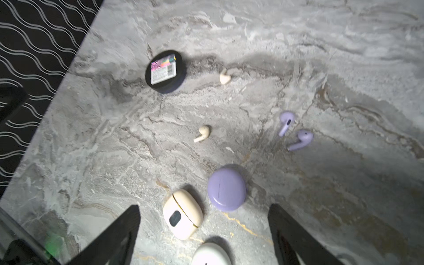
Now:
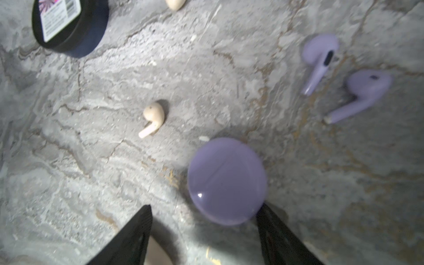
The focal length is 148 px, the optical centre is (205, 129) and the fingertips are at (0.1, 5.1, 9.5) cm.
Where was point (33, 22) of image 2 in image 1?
[146, 73]
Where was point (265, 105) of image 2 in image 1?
[261, 137]
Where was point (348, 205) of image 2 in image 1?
[294, 190]
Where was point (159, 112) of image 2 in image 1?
[207, 131]
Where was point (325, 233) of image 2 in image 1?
[283, 202]
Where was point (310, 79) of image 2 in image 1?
[281, 129]
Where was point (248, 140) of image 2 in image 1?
[251, 152]
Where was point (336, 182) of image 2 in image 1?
[290, 178]
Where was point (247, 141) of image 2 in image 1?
[250, 153]
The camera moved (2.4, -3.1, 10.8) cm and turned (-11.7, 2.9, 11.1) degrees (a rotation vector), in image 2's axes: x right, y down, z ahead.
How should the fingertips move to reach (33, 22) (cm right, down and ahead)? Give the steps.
Match in image 1: (146, 73)
Lens distortion: small
Corrected for the turn = (146, 73) rotated by (11.7, -2.9, -11.1) degrees = (117, 49)
Shift in x = 117 - 33 = 84 px
Pixels from centre = 117 - 205 = -88 px
Depth = (focal length * move right - pixels from centre * move ahead) / shift = (148 * 2.4 - (-88) * 10.8) / 84 = (355.2 - (-950.4)) / 84 = 1305.6 / 84 = 15.5 cm
Right of the camera ≈ -18.1 cm
Down from the camera ≈ -10.5 cm
From the fingertips = (right, down, depth) - fingertips = (-18.1, -10.5, 15.5) - (0.1, 5.1, 9.5) = (-18.2, -15.6, 6.0) cm
Is that point where the fingertips would close? no
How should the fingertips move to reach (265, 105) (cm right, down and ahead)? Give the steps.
Match in image 1: (261, 137)
Lens distortion: small
Corrected for the turn = (261, 137) rotated by (11.7, -2.9, -11.1) degrees = (251, 97)
Shift in x = 251 - 265 = -14 px
Pixels from centre = 251 - 205 = 46 px
Depth = (focal length * move right - pixels from centre * move ahead) / shift = (148 * 2.4 - 46 * 10.8) / (-14) = (355.2 - 496.8) / (-14) = -141.6 / (-14) = 10.1 cm
Right of the camera = (x - centre x) * depth / focal length = (265 - 205) * 10.1 / 148 = 4.1 cm
Down from the camera = (y - centre y) * depth / focal length = (105 - 129) * 10.1 / 148 = -1.6 cm
From the fingertips = (right, down, depth) - fingertips = (4.1, -1.6, 10.1) - (0.1, 5.1, 9.5) = (4.0, -6.7, 0.6) cm
Is that point where the fingertips would close? no
